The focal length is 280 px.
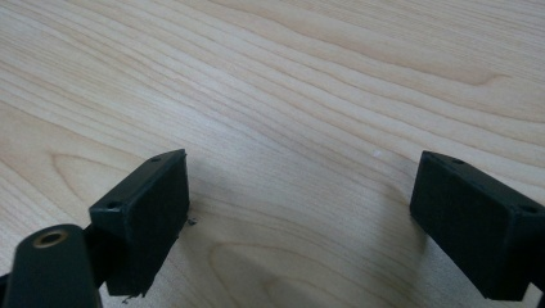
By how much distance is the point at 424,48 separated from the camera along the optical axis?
138 millimetres

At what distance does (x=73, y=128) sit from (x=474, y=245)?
147 millimetres

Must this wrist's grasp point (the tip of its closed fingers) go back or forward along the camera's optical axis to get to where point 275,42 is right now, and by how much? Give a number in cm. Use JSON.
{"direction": "forward", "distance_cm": 2.8}

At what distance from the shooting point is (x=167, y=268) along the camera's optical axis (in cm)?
9.4

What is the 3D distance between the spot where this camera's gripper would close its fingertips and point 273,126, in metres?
0.021

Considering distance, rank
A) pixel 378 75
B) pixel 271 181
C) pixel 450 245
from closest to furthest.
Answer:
1. pixel 450 245
2. pixel 271 181
3. pixel 378 75

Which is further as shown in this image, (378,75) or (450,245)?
(378,75)

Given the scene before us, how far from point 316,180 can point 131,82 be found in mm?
96

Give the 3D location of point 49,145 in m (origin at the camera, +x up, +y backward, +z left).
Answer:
(0.003, -0.115, 0.093)

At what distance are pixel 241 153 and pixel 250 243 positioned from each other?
0.117 ft

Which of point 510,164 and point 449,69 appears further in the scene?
point 449,69

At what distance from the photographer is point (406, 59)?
135mm

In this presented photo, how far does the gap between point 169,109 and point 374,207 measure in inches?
3.71

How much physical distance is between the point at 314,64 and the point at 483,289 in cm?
10.6

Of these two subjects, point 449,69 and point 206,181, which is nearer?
point 206,181

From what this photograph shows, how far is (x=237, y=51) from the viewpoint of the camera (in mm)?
138

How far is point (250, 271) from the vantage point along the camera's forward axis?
9.3 cm

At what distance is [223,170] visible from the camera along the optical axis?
11.0cm

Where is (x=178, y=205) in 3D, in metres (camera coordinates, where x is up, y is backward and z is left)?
(-0.016, -0.083, 0.028)

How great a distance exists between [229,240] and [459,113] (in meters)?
0.110

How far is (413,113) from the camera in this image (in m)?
0.121

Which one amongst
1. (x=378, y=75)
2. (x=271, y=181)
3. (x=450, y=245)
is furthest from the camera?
(x=378, y=75)

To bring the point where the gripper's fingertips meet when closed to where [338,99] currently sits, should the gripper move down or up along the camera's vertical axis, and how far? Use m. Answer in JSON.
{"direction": "up", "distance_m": 0.031}

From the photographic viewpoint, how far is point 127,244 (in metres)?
0.061

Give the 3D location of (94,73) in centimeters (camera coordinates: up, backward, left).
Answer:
(3.8, -13.3, 8.5)

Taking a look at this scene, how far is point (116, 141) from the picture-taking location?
11.6 cm

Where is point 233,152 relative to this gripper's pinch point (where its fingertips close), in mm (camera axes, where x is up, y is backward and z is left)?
(7, -1, 25)
